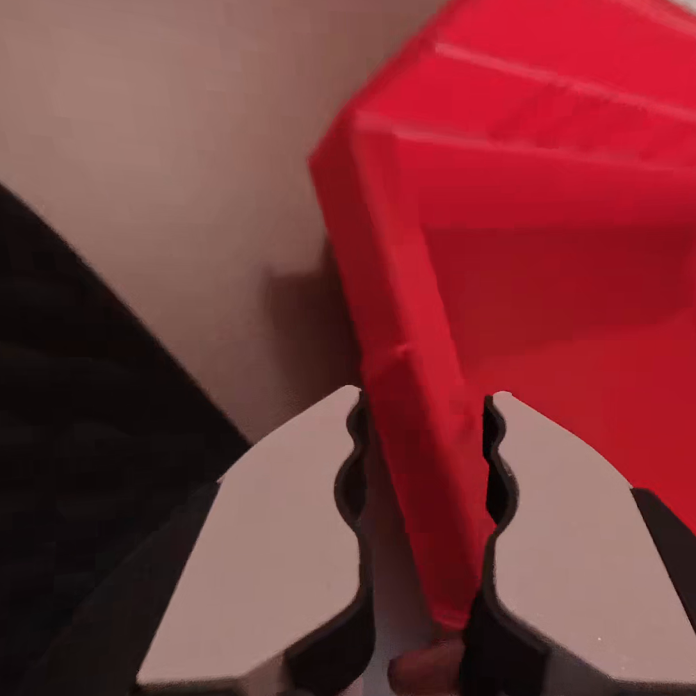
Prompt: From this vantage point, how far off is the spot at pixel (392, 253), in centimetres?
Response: 13.9

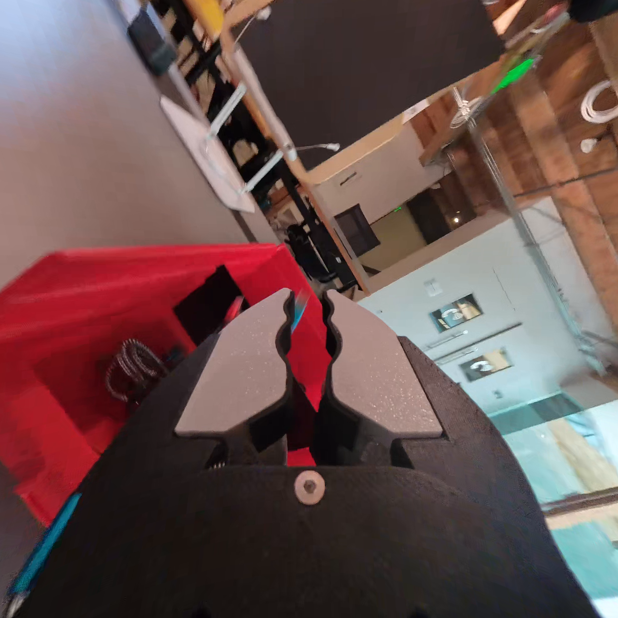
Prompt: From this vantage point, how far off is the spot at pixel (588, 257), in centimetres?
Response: 342.2

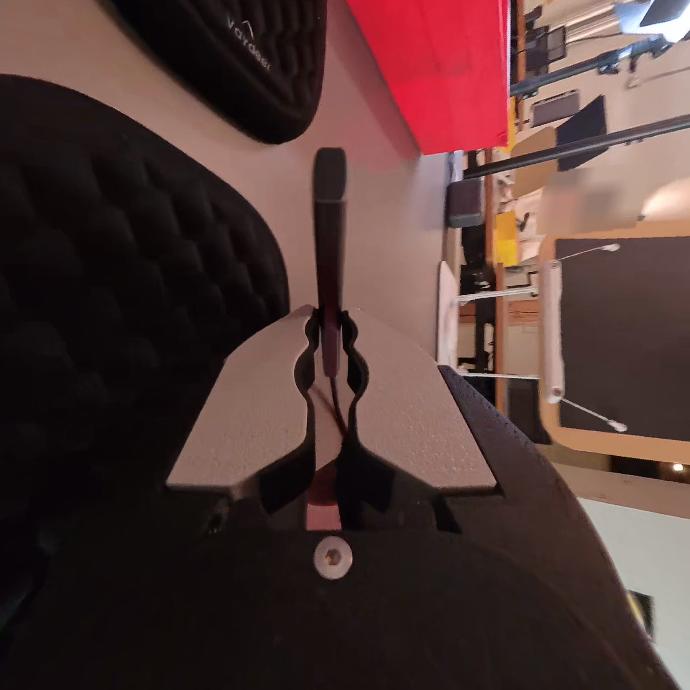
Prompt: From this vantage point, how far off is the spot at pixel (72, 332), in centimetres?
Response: 7.8

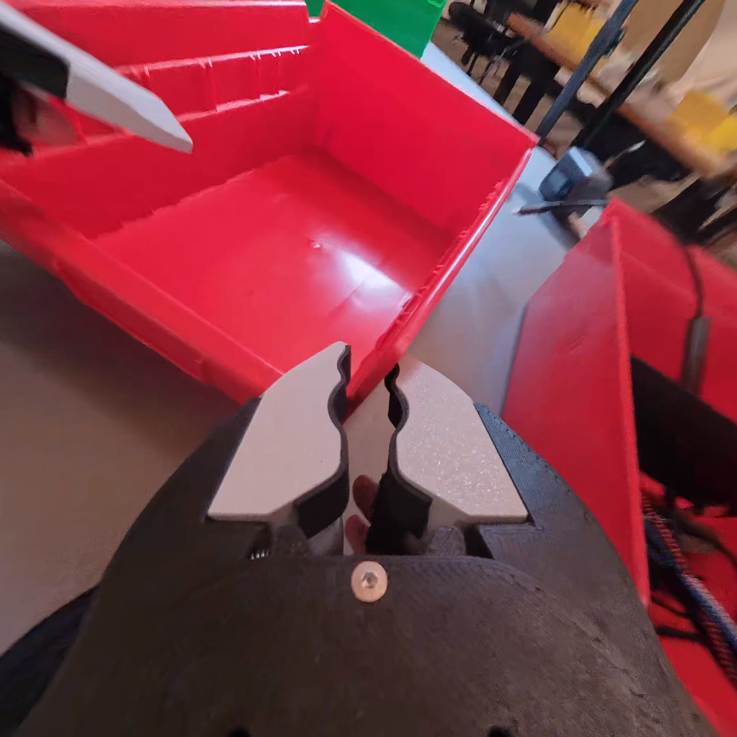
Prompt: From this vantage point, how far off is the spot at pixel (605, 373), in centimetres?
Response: 14.0

